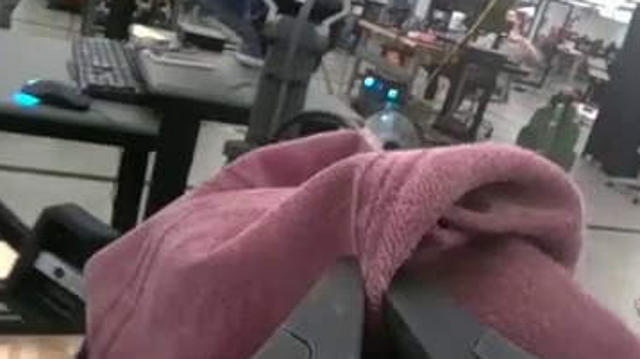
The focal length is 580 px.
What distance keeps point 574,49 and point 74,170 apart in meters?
4.285

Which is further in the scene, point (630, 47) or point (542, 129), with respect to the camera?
point (630, 47)

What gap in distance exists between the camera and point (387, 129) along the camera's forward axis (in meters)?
3.685

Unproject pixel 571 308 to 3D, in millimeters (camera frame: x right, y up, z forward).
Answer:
(46, -24, 108)

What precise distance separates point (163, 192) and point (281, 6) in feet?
2.504

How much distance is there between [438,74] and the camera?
489.3cm

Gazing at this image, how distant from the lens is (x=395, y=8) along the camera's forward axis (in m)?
5.042

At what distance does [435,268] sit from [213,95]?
1067 millimetres

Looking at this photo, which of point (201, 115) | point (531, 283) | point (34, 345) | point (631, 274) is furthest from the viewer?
point (631, 274)

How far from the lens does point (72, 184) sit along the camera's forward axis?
2.733 m

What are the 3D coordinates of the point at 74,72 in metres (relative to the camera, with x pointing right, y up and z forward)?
(-0.525, 0.229, 1.225)

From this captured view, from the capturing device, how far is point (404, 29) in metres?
5.024

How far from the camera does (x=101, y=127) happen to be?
104.6cm

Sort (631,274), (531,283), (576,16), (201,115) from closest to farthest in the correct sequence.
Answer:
(531,283) → (201,115) → (631,274) → (576,16)

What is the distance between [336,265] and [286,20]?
0.397 m

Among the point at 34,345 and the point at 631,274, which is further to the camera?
the point at 631,274

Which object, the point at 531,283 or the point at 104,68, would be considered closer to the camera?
the point at 531,283

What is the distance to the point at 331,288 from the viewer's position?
8.9cm

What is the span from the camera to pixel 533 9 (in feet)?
16.609

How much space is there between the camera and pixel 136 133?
1075 mm

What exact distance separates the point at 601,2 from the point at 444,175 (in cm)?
571.7

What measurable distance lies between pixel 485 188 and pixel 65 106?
1060 mm

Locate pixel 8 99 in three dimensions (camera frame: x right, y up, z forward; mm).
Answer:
(-547, 141, 1003)
